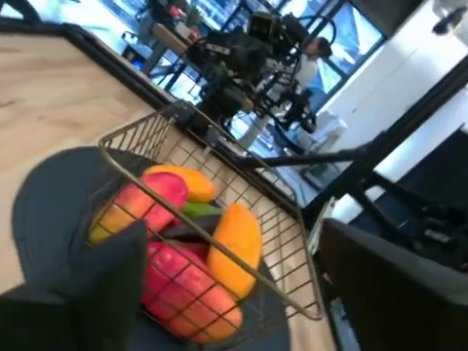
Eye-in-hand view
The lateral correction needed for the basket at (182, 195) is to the left.
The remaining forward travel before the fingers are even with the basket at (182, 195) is 231 mm.
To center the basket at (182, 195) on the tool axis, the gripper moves 36 mm to the left and 84 mm down.
